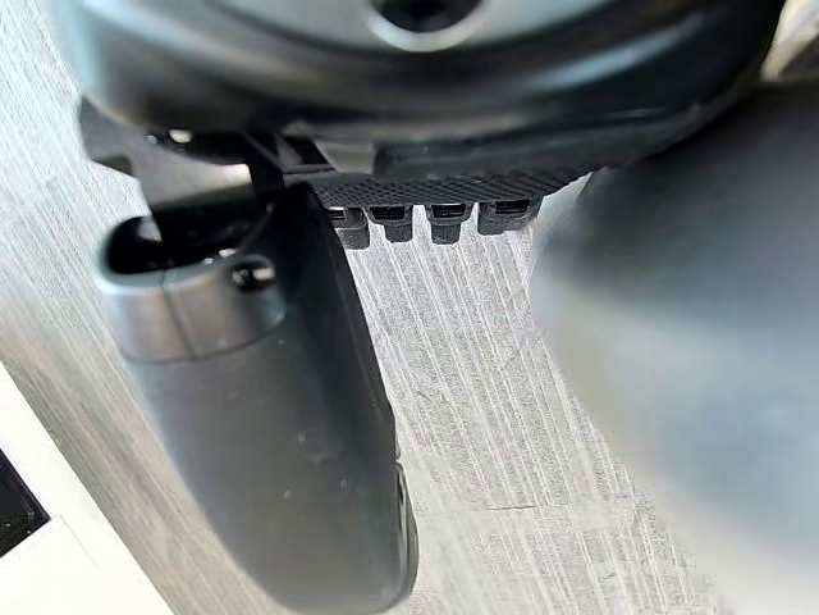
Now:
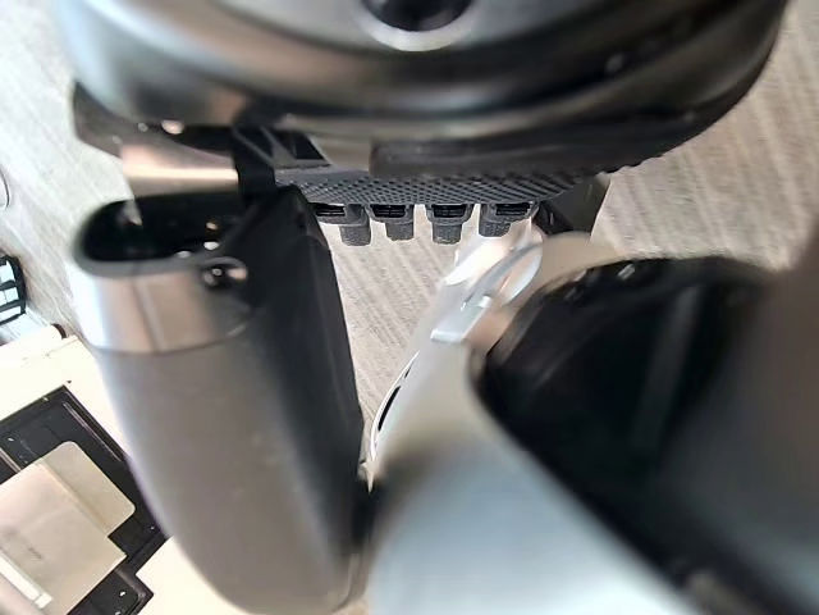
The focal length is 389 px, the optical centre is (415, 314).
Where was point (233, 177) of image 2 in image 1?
moved
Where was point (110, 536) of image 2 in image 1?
out of view
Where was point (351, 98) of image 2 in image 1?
on the gripper
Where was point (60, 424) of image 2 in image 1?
out of view
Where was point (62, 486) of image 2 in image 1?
out of view
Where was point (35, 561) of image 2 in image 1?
out of view
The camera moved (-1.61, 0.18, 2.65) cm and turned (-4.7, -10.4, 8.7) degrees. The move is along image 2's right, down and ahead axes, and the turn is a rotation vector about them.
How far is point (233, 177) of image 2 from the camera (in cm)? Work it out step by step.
In image 1: it moved, so can't triangulate
Depth by eye ≈ 5.3 cm
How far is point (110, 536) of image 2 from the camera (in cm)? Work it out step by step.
In image 1: out of view, so can't triangulate
Depth by eye ≈ 90.4 cm
